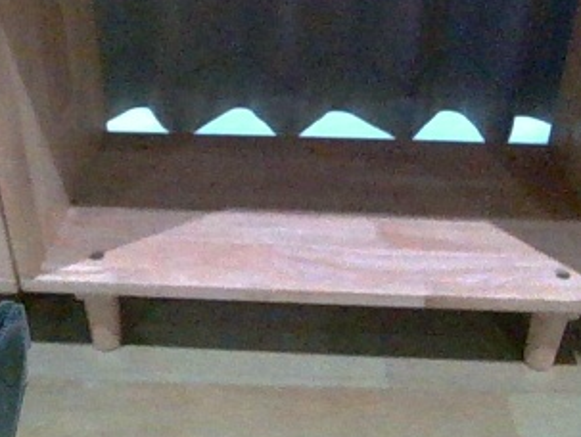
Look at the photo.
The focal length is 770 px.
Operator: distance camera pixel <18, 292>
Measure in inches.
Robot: 28.5 inches
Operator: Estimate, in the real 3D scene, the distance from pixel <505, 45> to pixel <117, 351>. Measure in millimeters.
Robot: 540 millimeters
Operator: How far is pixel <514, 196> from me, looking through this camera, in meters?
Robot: 0.845 meters
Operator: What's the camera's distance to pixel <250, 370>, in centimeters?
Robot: 79.4 centimeters
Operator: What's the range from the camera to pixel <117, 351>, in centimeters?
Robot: 80.6 centimeters
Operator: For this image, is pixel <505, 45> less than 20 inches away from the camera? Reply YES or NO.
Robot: NO
